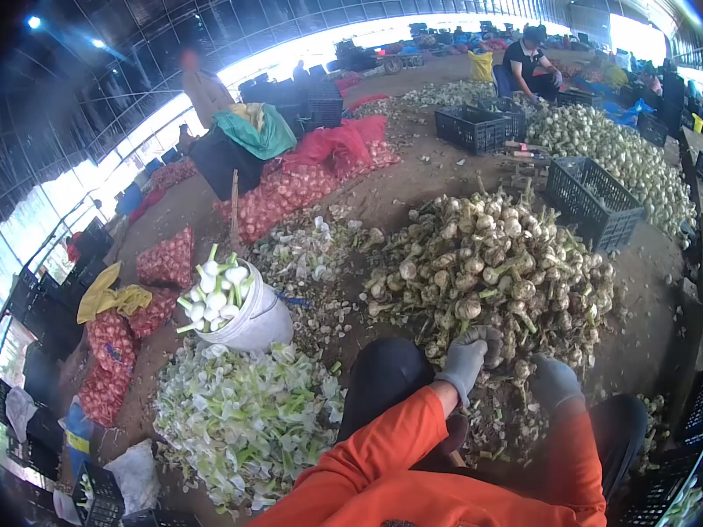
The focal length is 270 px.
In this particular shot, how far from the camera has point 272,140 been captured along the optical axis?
1646 millimetres

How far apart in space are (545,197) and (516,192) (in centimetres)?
16.7

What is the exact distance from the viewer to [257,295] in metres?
0.829

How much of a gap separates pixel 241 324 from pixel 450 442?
0.708 meters

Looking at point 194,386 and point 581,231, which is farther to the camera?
point 581,231

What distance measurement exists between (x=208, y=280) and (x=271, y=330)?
0.288 m

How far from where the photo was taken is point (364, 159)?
166.7 cm

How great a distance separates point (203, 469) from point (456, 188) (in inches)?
72.04

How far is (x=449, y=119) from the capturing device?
5.790ft

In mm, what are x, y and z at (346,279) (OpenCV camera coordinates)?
(-21, 72, 1201)

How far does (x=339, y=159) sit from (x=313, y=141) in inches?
11.02

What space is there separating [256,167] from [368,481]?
1.818 metres

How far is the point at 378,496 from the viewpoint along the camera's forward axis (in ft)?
0.605

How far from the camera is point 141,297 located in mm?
1369

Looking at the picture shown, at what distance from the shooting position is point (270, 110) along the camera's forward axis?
5.068ft

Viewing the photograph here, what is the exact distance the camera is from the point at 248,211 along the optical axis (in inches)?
60.11

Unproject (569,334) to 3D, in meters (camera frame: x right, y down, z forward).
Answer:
(0.627, 0.200, 0.575)

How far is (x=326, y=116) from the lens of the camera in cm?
167.8

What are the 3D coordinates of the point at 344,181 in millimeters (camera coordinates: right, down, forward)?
(-45, -538, 1724)
